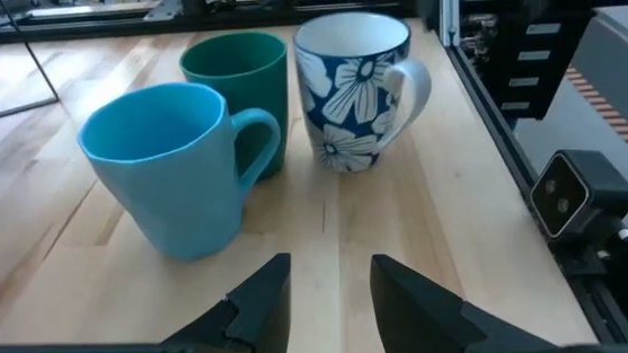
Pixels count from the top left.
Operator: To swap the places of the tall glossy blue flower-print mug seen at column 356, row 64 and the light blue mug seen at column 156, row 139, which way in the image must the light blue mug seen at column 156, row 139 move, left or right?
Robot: right
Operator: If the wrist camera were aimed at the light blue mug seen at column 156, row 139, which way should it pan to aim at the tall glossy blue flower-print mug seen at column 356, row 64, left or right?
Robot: right
